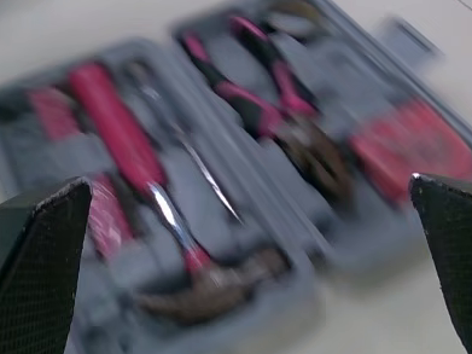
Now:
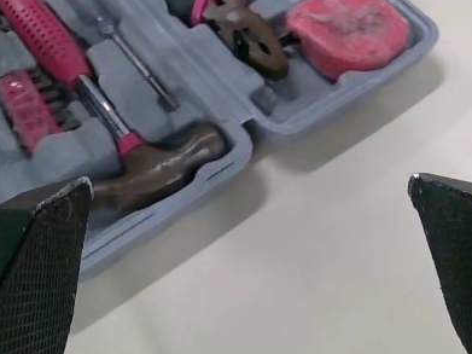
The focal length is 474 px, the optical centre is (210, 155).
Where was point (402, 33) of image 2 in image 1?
[465, 161]
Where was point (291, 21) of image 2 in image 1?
[356, 142]
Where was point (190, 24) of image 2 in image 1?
[259, 139]
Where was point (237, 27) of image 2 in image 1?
[303, 145]
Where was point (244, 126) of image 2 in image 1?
[306, 250]
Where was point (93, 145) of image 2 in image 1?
[162, 256]
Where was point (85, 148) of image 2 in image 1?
[154, 258]
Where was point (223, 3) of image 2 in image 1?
[292, 119]
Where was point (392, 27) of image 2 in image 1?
[455, 154]
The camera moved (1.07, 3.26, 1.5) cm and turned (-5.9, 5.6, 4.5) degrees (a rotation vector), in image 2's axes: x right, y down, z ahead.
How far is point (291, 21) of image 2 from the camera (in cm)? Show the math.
Same point in image 1: (356, 142)
Lens distortion: small
Corrected for the turn = (356, 142) rotated by (5.9, -5.6, -4.5) degrees = (304, 84)
Shift in y = 84 − 21 = 63 px
Pixels from centre = 84 − 155 = -71 px
Depth = (focal length × move down − pixels from centre × move ahead) / shift = (474 × 3.26 − (-71) × 1.5) / 63 = (1545.24 − (-106.5)) / 63 = 1651.74 / 63 = 26.2 cm
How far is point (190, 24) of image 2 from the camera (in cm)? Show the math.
Same point in image 1: (259, 139)
Lens distortion: small
Corrected for the turn = (259, 139) rotated by (5.9, -5.6, -4.5) degrees = (209, 88)
Shift in y = 88 − 24 = 64 px
Pixels from centre = 88 − 155 = -67 px
Depth = (focal length × move down − pixels from centre × move ahead) / shift = (474 × 3.26 − (-67) × 1.5) / 64 = (1545.24 − (-100.5)) / 64 = 1645.74 / 64 = 25.7 cm
